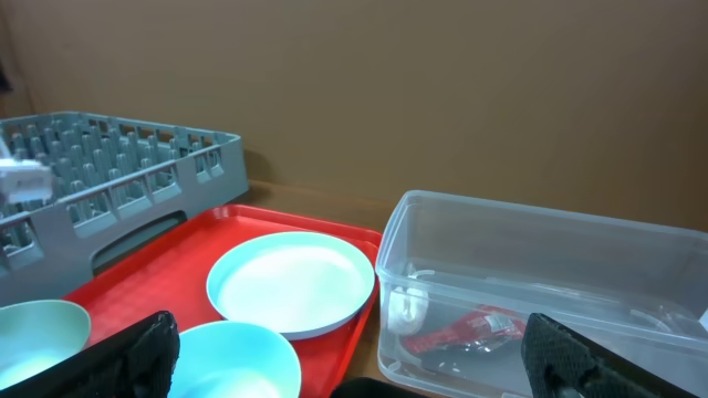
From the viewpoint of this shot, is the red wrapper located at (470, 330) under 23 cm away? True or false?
false
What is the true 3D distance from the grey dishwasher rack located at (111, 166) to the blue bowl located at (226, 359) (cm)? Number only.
57.2
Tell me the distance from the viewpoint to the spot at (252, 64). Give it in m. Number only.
0.631
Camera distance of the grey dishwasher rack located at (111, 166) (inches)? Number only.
27.2
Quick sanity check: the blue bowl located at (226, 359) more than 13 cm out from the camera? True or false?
true
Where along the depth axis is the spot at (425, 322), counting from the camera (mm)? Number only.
305
